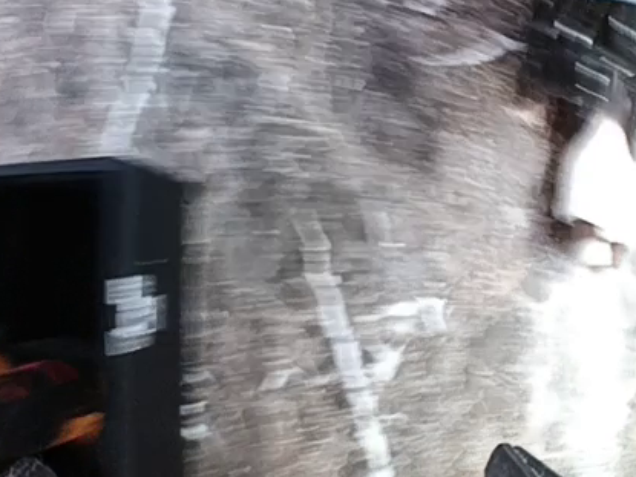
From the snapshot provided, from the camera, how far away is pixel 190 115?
27.5cm

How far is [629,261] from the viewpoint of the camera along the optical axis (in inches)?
9.27

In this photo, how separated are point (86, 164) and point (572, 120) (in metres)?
0.231

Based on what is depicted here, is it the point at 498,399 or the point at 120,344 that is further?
the point at 498,399

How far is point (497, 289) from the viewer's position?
0.246 metres

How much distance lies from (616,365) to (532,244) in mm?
78

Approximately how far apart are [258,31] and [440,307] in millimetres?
174

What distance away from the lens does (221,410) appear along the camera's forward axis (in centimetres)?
26.4

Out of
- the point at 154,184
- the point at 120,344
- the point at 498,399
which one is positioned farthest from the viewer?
the point at 498,399

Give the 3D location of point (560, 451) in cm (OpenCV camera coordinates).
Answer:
(12.5, 10.8, 23.6)

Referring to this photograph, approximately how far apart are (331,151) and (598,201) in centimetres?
13.1

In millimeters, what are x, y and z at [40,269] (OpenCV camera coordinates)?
(-147, 18, 253)

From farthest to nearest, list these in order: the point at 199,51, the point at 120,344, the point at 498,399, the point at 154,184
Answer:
the point at 199,51
the point at 498,399
the point at 154,184
the point at 120,344

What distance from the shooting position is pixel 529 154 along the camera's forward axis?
0.808 ft

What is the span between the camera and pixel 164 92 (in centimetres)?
27.8

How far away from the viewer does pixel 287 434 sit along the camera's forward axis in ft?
0.847

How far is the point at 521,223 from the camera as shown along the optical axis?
245 millimetres

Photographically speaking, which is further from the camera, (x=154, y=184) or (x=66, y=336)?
(x=66, y=336)

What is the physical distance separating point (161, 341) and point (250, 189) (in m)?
0.090

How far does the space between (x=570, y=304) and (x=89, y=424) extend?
0.781 ft

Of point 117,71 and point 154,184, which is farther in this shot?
point 117,71

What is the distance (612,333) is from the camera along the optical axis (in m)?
0.235

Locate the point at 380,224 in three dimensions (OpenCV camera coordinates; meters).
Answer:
(0.031, -0.007, 0.256)
